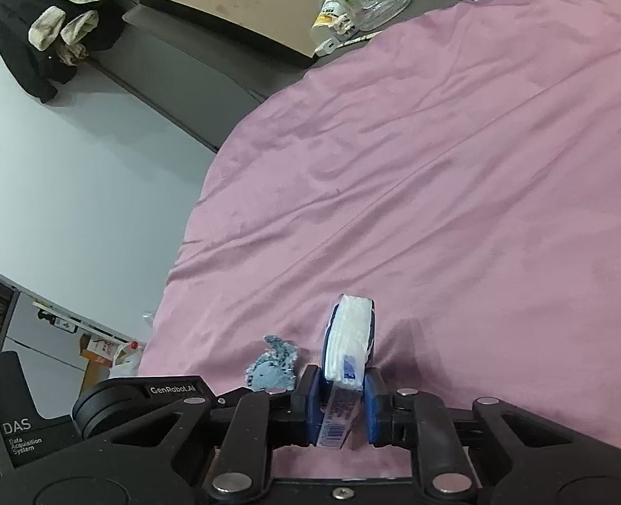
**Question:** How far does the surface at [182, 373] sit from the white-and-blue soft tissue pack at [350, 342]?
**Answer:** 0.317 m.

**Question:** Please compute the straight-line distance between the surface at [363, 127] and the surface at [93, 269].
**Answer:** 1.275 m.

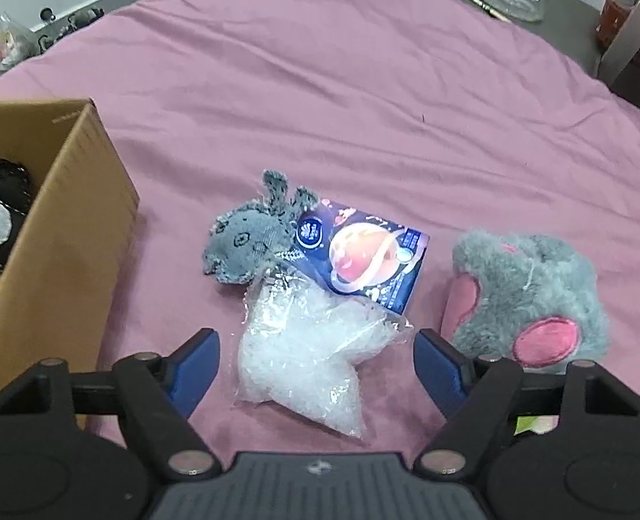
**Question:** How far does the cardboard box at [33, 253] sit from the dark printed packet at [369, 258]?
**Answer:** 0.158 m.

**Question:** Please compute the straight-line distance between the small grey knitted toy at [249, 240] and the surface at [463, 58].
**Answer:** 0.313 m.

